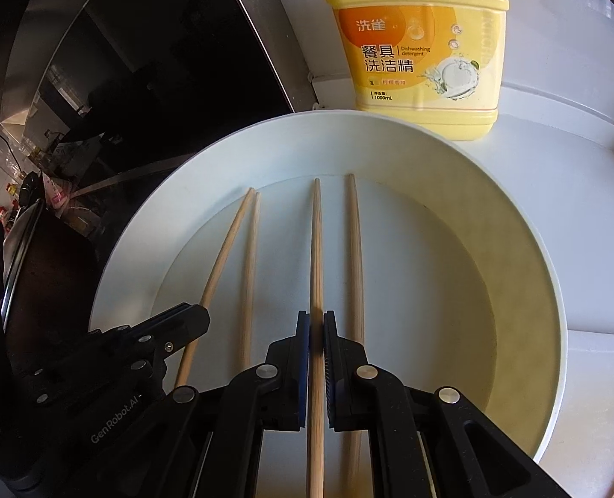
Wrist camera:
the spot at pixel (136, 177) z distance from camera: 40 cm
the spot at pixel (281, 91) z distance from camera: 22 cm
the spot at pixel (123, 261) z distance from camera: 18 cm
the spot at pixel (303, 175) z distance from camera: 21 cm
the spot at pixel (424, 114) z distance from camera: 19 cm
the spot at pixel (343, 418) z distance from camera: 6 cm
